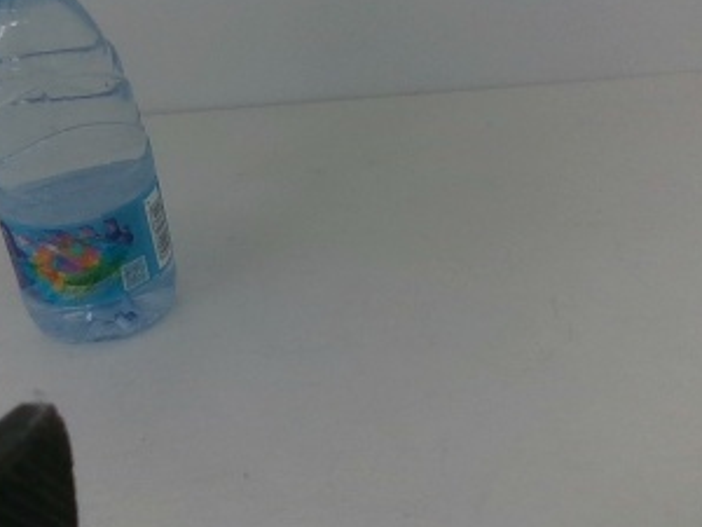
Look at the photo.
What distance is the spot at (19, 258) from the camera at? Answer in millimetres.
434mm.
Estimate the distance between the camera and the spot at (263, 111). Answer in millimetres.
643mm.
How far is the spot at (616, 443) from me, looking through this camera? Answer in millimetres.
375mm.
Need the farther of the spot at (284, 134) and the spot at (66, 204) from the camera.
The spot at (284, 134).
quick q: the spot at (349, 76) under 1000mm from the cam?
Yep.
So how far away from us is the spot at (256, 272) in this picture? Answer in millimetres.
488mm.
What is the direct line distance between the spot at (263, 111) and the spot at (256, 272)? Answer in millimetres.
183mm.
